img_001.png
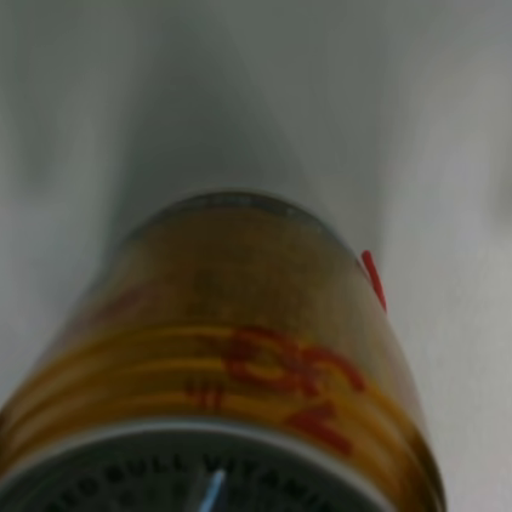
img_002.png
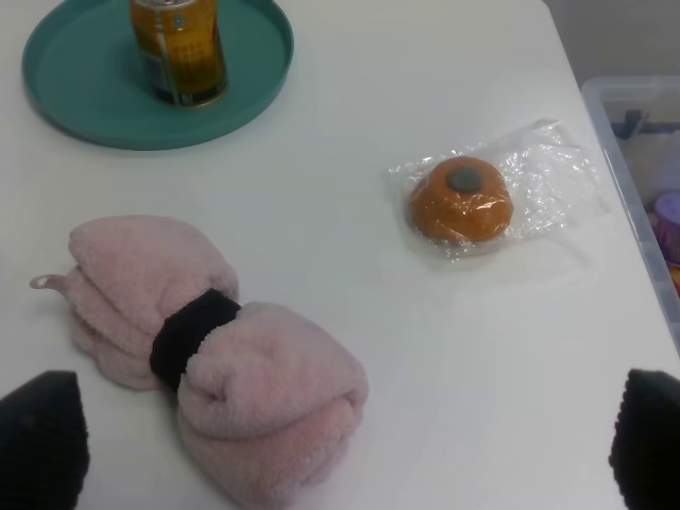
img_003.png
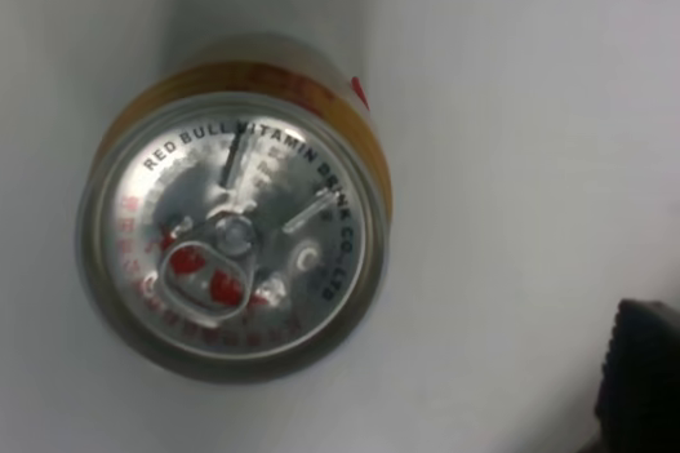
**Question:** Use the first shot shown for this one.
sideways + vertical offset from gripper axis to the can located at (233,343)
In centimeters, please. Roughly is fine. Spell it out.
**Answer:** Zero centimetres to the left and three centimetres up.

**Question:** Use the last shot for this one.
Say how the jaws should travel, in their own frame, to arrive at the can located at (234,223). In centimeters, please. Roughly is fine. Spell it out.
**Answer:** One centimetre to the left, one centimetre up and three centimetres forward.

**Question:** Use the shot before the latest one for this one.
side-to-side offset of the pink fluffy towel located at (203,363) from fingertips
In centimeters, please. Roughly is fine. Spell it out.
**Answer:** Seven centimetres to the left.

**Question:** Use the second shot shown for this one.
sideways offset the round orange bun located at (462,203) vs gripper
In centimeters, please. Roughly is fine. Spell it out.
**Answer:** Eight centimetres to the right.

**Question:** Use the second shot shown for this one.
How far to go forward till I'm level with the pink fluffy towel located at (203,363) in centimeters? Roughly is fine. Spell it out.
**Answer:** Seventeen centimetres.

